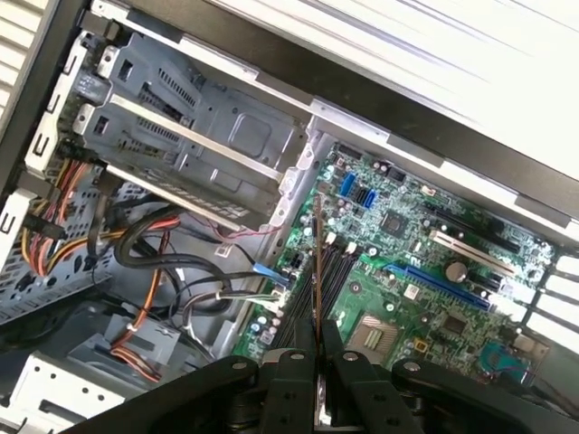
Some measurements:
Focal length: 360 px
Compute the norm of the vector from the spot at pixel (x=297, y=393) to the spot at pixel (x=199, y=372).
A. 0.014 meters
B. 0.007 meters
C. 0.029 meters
C. 0.029 meters
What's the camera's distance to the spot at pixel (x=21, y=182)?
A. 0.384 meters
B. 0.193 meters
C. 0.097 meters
B. 0.193 meters
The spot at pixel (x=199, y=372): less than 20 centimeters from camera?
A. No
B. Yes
B. Yes
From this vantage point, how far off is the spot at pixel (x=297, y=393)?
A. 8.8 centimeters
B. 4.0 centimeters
A. 8.8 centimeters
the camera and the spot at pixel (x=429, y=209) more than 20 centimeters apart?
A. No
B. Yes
B. Yes
